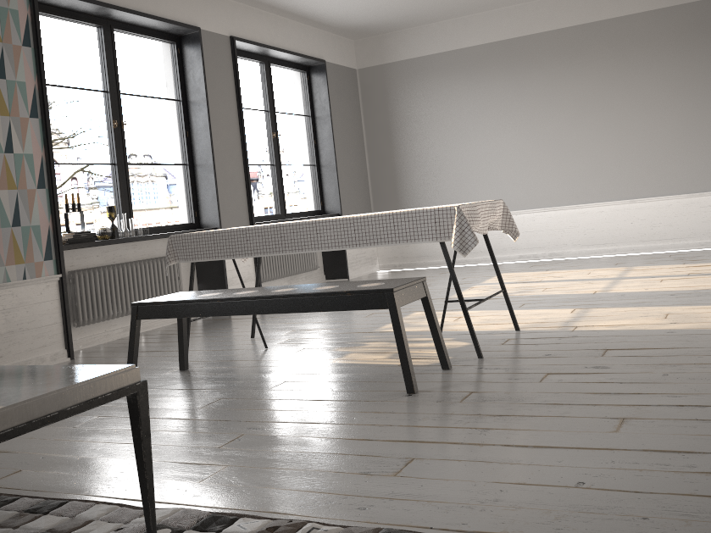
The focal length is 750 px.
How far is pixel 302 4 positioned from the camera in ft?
24.9

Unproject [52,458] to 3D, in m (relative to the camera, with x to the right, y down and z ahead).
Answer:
(-1.15, 0.73, 2.98)

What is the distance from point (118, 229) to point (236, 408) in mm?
3011

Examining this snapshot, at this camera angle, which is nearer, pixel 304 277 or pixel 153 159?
pixel 304 277

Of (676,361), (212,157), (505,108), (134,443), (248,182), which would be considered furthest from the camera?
(505,108)

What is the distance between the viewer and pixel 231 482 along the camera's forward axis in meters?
2.47

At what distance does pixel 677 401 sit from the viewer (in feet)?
9.00

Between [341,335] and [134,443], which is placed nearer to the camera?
[134,443]

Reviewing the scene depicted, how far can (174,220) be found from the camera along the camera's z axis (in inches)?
2055

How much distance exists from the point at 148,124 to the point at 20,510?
50.6 m

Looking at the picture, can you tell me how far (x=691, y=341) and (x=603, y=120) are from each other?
511 centimetres

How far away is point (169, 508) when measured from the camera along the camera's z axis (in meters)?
2.32

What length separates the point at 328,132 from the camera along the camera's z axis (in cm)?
880

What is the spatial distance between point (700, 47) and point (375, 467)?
698 cm

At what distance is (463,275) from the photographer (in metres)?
7.91

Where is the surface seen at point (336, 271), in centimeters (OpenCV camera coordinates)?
(-23, 6, 897)

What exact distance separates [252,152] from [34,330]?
186 feet

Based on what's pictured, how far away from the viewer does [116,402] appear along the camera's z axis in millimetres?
3803

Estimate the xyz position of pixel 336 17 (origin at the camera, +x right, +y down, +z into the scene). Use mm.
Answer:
(-214, -2806, 8252)

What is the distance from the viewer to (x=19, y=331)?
4987 mm

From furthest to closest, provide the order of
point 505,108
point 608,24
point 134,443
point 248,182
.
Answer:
point 505,108 → point 608,24 → point 248,182 → point 134,443

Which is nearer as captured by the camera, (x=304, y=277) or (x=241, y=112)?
(x=241, y=112)

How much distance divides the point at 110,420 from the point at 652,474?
2.34 m
